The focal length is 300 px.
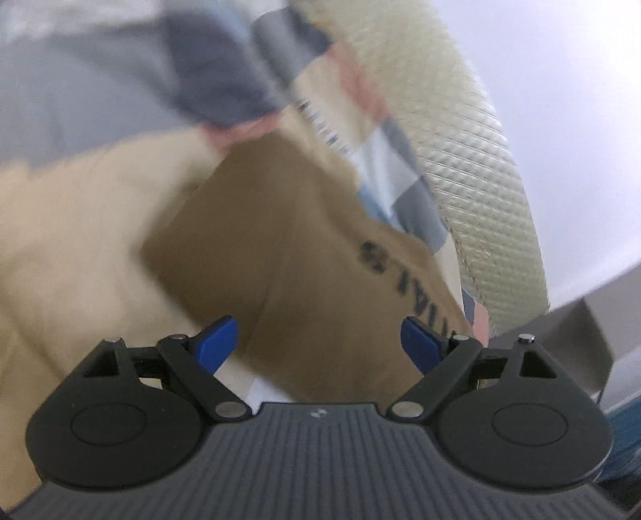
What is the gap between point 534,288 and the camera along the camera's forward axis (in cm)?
112.9

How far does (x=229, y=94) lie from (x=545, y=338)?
1.76m

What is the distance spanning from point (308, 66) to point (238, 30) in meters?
0.18

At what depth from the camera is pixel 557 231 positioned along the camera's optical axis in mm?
1058

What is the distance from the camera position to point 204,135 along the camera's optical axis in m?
0.32

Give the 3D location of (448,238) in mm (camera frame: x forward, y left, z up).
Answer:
(712, -321, 39)

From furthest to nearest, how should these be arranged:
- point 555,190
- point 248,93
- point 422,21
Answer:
point 555,190
point 422,21
point 248,93

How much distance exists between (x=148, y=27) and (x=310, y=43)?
1.578ft

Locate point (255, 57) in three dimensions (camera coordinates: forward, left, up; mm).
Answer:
(494, 131, 392)

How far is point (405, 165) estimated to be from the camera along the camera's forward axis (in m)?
0.69

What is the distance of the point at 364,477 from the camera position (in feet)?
0.14

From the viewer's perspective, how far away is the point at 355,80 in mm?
661

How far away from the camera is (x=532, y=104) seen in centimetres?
84.2

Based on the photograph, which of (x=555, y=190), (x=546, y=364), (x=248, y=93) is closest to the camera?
(x=546, y=364)

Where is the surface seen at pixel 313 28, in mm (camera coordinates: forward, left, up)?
(600, 20, 568)

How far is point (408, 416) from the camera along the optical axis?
57 mm

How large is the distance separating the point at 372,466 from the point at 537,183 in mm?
1338

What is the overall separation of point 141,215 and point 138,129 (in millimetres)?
94

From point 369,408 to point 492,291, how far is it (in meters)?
1.35

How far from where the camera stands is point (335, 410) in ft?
0.20

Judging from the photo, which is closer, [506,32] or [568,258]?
[506,32]

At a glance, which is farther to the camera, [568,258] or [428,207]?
[568,258]

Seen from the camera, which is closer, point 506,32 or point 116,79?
point 116,79
